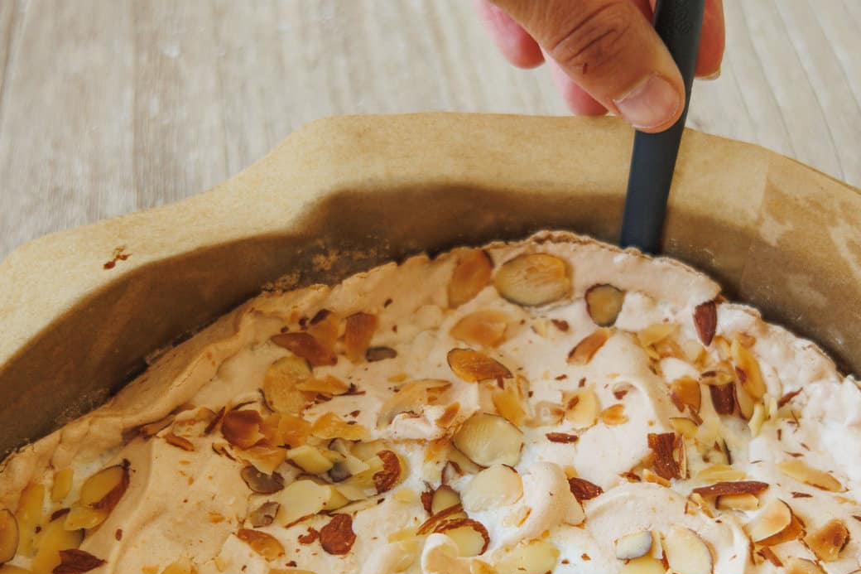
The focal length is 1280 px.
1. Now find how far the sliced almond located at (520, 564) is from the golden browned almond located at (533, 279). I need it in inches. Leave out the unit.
3.2
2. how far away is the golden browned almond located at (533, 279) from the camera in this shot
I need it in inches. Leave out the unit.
13.5
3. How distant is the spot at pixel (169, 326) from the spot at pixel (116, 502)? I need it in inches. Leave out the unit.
1.9
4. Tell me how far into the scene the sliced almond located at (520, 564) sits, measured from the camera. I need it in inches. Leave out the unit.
11.8
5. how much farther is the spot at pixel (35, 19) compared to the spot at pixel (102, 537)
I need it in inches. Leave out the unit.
5.1
